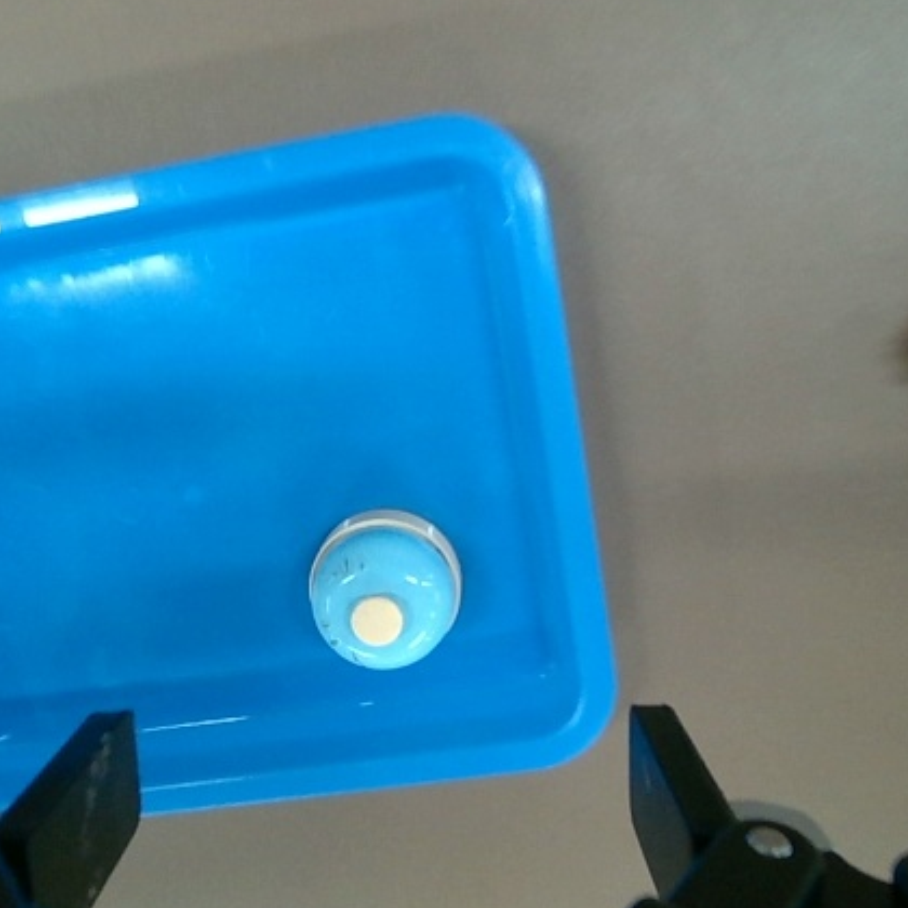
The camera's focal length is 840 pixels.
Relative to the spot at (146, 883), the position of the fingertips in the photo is higher.
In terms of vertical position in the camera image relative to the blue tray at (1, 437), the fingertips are further down.
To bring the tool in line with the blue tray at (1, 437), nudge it left.
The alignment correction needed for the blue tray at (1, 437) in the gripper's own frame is 18cm to the left and 3cm up.
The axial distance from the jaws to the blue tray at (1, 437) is 20cm.
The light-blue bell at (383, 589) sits 16cm from the gripper's fingertips.
